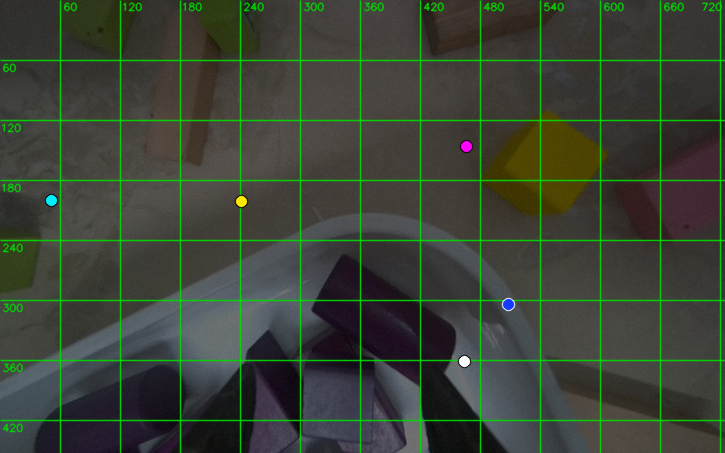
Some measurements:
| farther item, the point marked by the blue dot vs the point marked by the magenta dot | the point marked by the magenta dot |
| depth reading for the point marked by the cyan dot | 16.3 cm |
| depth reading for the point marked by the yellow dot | 16.2 cm |
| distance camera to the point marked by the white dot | 15.4 cm |
